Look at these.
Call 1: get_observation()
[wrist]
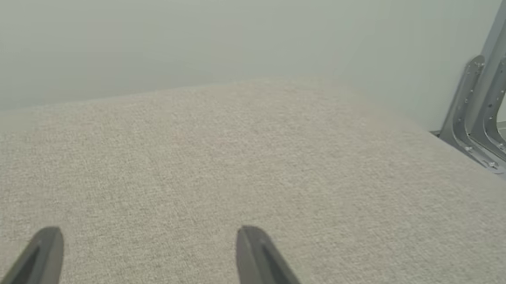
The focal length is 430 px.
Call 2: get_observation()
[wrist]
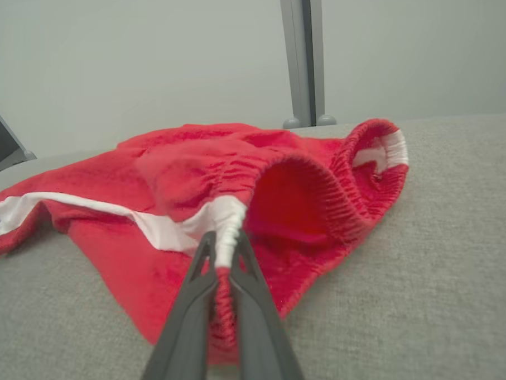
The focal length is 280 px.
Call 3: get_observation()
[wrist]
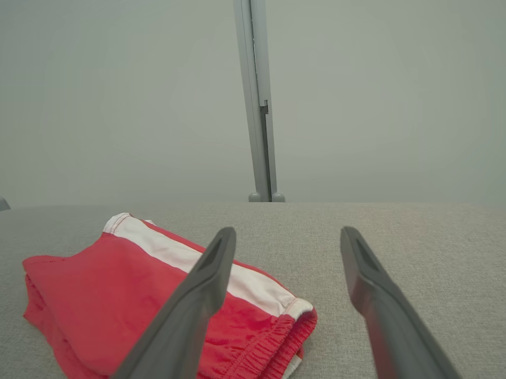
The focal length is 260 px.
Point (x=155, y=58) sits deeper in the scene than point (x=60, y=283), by 44 cm.
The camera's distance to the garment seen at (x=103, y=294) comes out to 26 cm.
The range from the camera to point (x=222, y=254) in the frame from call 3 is 9 cm.
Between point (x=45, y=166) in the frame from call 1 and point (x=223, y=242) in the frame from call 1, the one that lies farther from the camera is point (x=45, y=166) in the frame from call 1.
